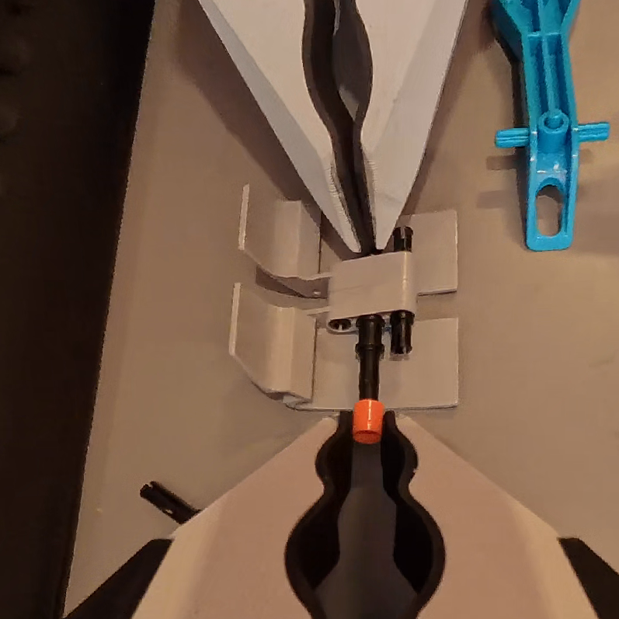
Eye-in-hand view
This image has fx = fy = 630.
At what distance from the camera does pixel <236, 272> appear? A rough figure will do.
roughly 19 cm

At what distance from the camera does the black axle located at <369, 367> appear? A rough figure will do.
roughly 15 cm

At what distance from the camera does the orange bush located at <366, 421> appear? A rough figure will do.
roughly 14 cm

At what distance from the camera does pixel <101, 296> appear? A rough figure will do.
roughly 19 cm

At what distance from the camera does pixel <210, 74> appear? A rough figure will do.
roughly 22 cm

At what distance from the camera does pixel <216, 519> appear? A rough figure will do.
roughly 9 cm

